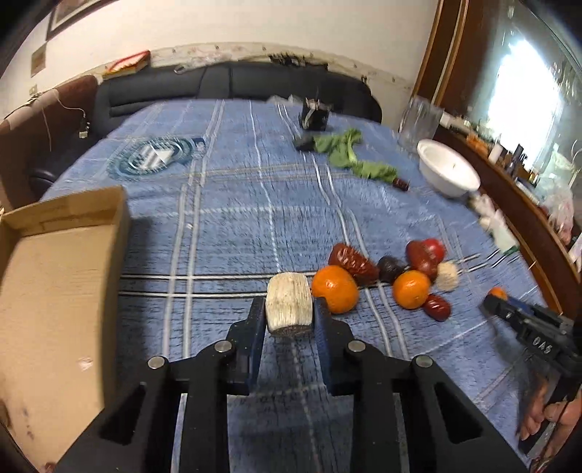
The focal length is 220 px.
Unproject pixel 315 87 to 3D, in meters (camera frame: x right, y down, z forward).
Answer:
(0.143, -0.862, 0.997)

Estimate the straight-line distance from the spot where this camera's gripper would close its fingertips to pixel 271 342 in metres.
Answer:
0.031

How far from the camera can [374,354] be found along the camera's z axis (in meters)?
0.071

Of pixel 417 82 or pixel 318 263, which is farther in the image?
pixel 417 82

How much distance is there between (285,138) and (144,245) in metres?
0.293

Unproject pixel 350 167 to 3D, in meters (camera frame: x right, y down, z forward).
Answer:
(0.091, -0.116, 0.315)

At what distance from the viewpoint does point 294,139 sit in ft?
1.188

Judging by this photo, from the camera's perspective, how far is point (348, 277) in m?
0.148

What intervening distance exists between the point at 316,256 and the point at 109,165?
1.049 ft

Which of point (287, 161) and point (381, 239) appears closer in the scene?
point (381, 239)

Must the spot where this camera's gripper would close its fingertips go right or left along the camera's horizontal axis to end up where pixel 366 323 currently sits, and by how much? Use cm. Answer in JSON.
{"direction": "right", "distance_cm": 5.8}

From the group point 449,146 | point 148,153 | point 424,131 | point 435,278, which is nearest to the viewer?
point 435,278

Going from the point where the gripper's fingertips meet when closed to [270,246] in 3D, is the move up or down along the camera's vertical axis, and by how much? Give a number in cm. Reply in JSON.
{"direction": "up", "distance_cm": 3.3}

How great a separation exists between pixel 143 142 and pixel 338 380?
0.409 meters

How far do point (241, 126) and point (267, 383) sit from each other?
408 millimetres

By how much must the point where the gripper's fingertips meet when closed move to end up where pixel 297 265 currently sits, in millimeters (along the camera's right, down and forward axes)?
(7, -18, 51)

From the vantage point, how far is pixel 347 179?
277 mm

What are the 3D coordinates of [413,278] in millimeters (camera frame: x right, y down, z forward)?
(99, 27, 158)

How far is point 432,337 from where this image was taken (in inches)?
5.94

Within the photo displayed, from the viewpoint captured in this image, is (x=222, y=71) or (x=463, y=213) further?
(x=222, y=71)

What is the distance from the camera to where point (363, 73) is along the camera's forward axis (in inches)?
42.81

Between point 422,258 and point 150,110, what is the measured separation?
1.975 ft

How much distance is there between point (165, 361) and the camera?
66mm

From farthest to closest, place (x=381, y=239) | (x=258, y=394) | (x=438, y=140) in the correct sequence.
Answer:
(x=438, y=140) > (x=381, y=239) > (x=258, y=394)

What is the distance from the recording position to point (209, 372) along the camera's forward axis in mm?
64

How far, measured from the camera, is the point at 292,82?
0.970 m
